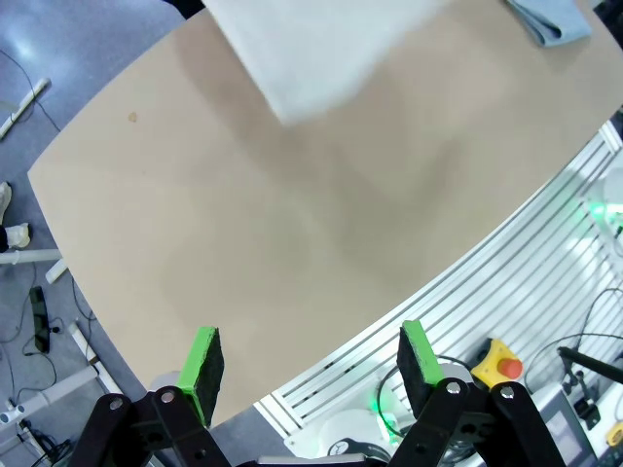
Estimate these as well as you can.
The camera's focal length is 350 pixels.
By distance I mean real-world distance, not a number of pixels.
<question>How far do you reckon the spot at (67, 55) is from the spot at (484, 37)?</question>
<answer>202.0 centimetres.</answer>
<question>In this picture, how far from the camera is the spot at (484, 37)?</question>
<answer>49.3 centimetres.</answer>
<question>Estimate depth: the spot at (319, 344).</question>
<answer>50.7 centimetres.</answer>
<question>Is it more than 100 centimetres from the camera to the spot at (584, 260)?</question>
<answer>No.</answer>
<question>Between the spot at (596, 395) and the spot at (67, 55), which is at greater depth?</question>
<answer>The spot at (67, 55).</answer>
<question>How far back from the lens is the spot at (350, 125)?</question>
<answer>50.4 centimetres.</answer>
<question>What's the depth of the spot at (279, 293) in this frame?</question>
<answer>50.9 centimetres.</answer>
